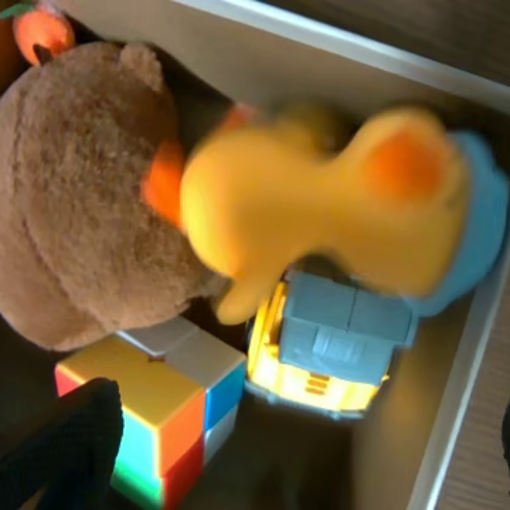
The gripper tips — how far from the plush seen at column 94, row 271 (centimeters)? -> 8.8 centimeters
